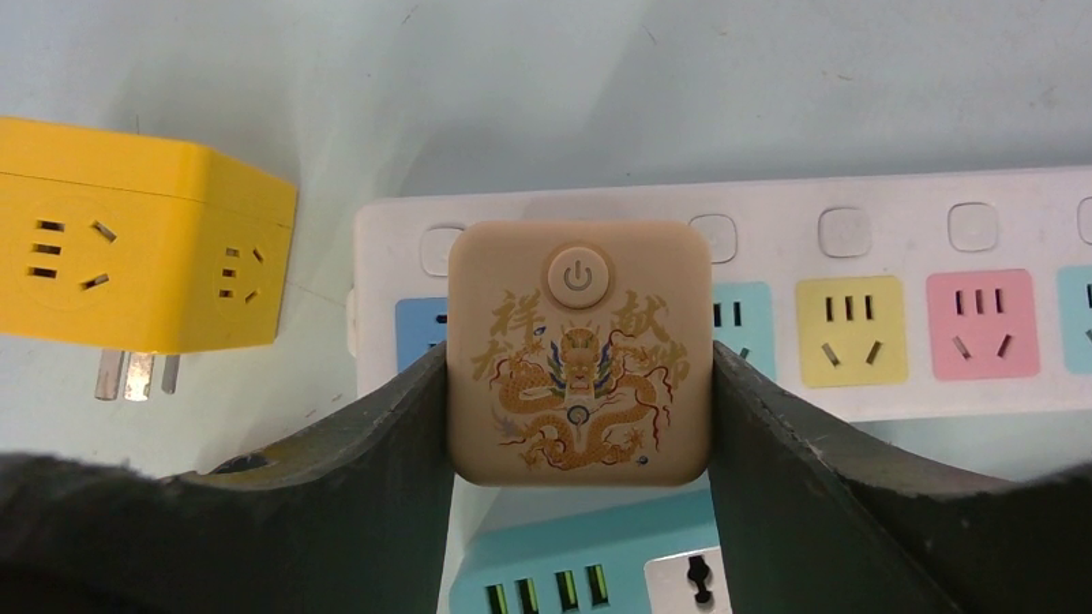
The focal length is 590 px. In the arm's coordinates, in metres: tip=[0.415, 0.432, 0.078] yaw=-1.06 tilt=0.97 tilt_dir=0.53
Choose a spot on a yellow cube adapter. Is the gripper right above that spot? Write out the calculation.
Yellow cube adapter: pixel (146, 225)
Where the gripper would land: (580, 356)
Error right in the image: about -0.116 m
Error up in the image: about 0.034 m
Image right, in the arm's axes = (cos(yaw), sin(yaw)) = (cos(-1.06), sin(-1.06)) = (0.489, -0.872)
Image up, in the arm's axes = (-sin(yaw), cos(yaw)) = (0.872, 0.489)
Move = error right * image right + error up * image up = -0.116 * (0.489, -0.872) + 0.034 * (0.872, 0.489) = (-0.027, 0.118) m
Goal = tip + move = (0.415, 0.432) + (-0.027, 0.118) = (0.388, 0.550) m
Length of the move = sqrt((-0.027)^2 + 0.118^2) = 0.121 m
Lined up (within 0.02 m)? 0.121 >= 0.02, so no
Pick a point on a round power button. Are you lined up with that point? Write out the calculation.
Round power button: pixel (580, 272)
Where the gripper would land: (580, 356)
Error right in the image: about 0.001 m
Error up in the image: about 0.018 m
Image right, in the arm's axes = (cos(yaw), sin(yaw)) = (cos(-1.06), sin(-1.06)) = (0.489, -0.872)
Image up, in the arm's axes = (-sin(yaw), cos(yaw)) = (0.872, 0.489)
Move = error right * image right + error up * image up = 0.001 * (0.489, -0.872) + 0.018 * (0.872, 0.489) = (0.016, 0.008) m
Goal = tip + move = (0.415, 0.432) + (0.016, 0.008) = (0.431, 0.440) m
Length of the move = sqrt(0.016^2 + 0.008^2) = 0.018 m
Lined up (within 0.02 m)? 0.018 < 0.02, so yes
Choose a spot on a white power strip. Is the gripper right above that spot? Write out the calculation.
White power strip: pixel (1038, 221)
Where the gripper would land: (580, 356)
Error right in the image: about 0.145 m
Error up in the image: about 0.042 m
Image right, in the arm's axes = (cos(yaw), sin(yaw)) = (cos(-1.06), sin(-1.06)) = (0.489, -0.872)
Image up, in the arm's axes = (-sin(yaw), cos(yaw)) = (0.872, 0.489)
Move = error right * image right + error up * image up = 0.145 * (0.489, -0.872) + 0.042 * (0.872, 0.489) = (0.108, -0.106) m
Goal = tip + move = (0.415, 0.432) + (0.108, -0.106) = (0.523, 0.326) m
Length of the move = sqrt(0.108^2 + (-0.106)^2) = 0.151 m
Lined up (within 0.02 m)? 0.151 >= 0.02, so no
